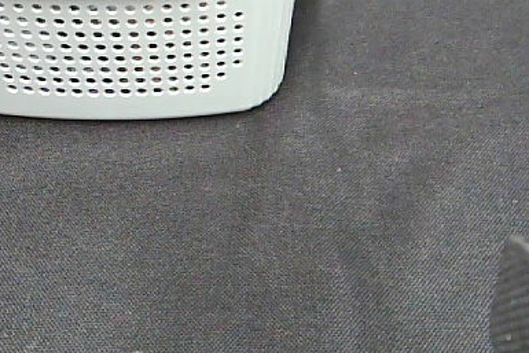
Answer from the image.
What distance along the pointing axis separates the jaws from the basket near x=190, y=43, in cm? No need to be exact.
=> Approx. 30 centimeters.
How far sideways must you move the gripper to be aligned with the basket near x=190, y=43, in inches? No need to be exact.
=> Best guess: 1 inch left.
